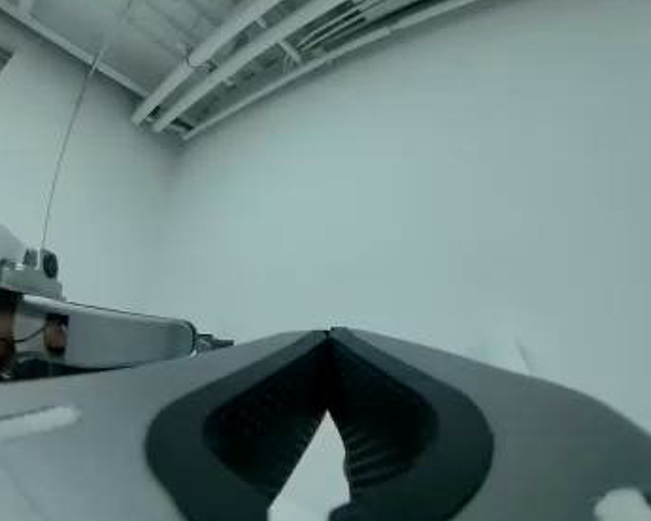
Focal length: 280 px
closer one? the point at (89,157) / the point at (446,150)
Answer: The point at (446,150) sits closer.
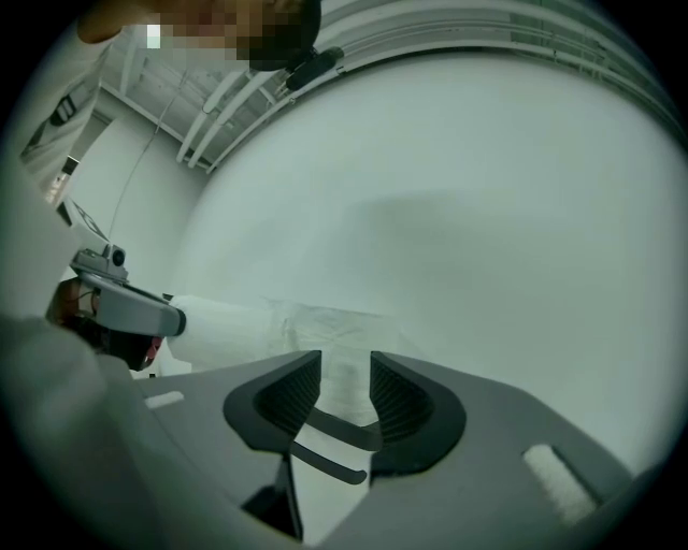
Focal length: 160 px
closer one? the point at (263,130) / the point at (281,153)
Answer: The point at (281,153) sits closer.
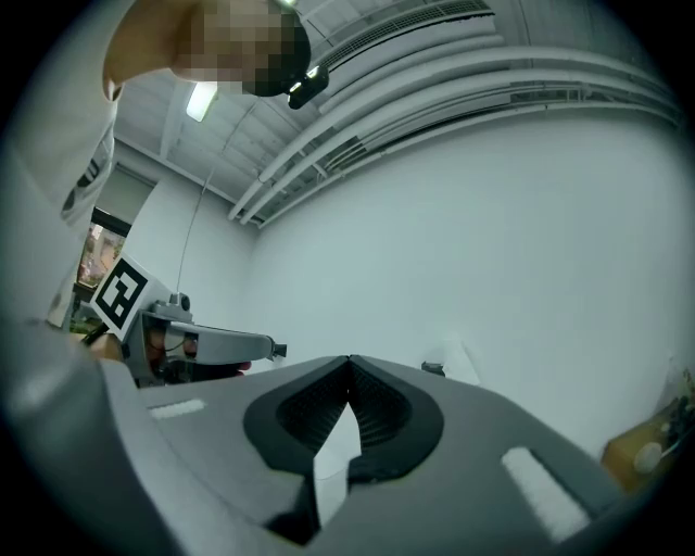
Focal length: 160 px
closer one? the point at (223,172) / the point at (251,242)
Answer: The point at (223,172) sits closer.
